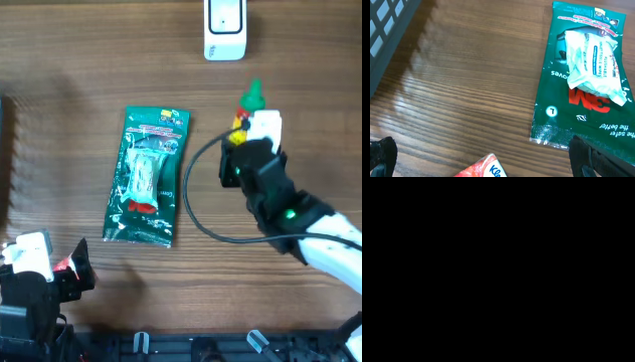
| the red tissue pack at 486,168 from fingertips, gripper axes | right 1 millimetre; down 83 millimetres; forward 47 millimetres |
